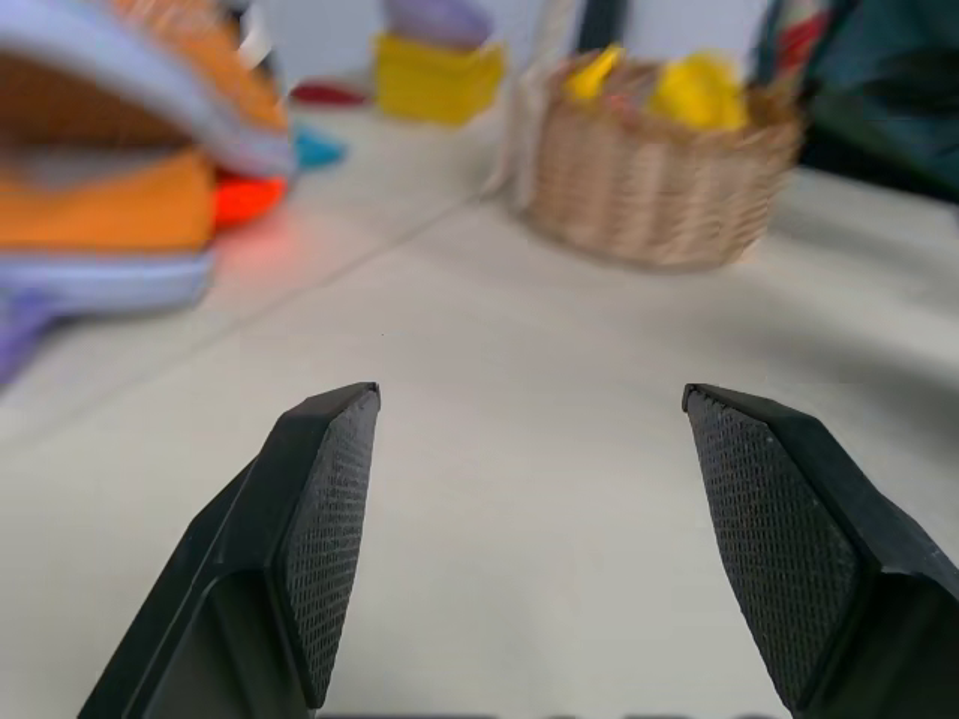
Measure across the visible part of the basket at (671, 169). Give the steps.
Real span ≈ 17.0 cm
Endpoints: (537, 141), (778, 192)
Span in the image = √((778 − 537)² + (192 − 141)²) = 246 px
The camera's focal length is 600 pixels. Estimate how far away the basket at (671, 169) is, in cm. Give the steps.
Depth = focal length × real span ÷ span in the image = 600 × 17.0 ÷ 246 = 41.5 cm
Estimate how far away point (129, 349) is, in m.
0.292
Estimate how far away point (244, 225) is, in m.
0.415
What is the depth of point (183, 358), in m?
0.291
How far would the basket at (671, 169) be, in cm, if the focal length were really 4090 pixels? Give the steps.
Depth = focal length × real span ÷ span in the image = 4090 × 17.0 ÷ 246 = 282.6 cm
